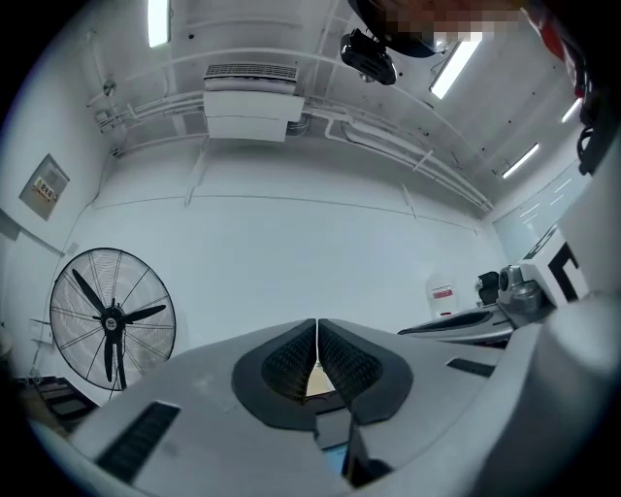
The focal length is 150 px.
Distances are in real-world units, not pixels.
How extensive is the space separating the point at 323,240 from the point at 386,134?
4.524 ft

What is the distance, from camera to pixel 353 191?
1.574 m

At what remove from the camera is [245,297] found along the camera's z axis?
0.890 m

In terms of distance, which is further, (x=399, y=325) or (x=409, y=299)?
(x=409, y=299)

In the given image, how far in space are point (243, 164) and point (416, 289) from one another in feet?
7.274

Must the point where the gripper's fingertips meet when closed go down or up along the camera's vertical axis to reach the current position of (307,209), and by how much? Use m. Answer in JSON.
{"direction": "up", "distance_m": 0.408}

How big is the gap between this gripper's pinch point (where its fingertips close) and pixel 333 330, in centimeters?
2.4

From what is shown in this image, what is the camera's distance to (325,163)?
1682mm

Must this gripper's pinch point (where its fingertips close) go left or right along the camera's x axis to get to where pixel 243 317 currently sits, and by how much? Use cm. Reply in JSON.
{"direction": "left", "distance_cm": 46.3}

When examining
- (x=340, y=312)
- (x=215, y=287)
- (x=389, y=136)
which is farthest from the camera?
(x=389, y=136)

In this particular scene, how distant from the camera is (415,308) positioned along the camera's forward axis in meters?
1.166

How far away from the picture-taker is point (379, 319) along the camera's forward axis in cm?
104.5

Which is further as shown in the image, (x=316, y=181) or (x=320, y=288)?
(x=316, y=181)

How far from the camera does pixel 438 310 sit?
1.125 m

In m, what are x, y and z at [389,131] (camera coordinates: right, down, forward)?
(1.041, -1.612, 1.576)

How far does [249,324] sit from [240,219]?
79.1 cm

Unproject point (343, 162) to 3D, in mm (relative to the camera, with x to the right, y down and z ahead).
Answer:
(403, -1157, 1799)

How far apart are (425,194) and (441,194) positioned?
81.8cm

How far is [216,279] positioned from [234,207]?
616mm

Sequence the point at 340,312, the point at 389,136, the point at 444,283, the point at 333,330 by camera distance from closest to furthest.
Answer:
1. the point at 333,330
2. the point at 340,312
3. the point at 444,283
4. the point at 389,136

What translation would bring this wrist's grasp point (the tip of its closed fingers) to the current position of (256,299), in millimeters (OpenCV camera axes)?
(-387, 287, 795)

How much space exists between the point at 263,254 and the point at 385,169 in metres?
2.230

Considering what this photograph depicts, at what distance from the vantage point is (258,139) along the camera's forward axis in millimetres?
1315

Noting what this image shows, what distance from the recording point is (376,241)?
1356 millimetres

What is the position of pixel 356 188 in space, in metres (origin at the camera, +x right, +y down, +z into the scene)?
(0.498, -0.696, 1.615)

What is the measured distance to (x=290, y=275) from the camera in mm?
1027
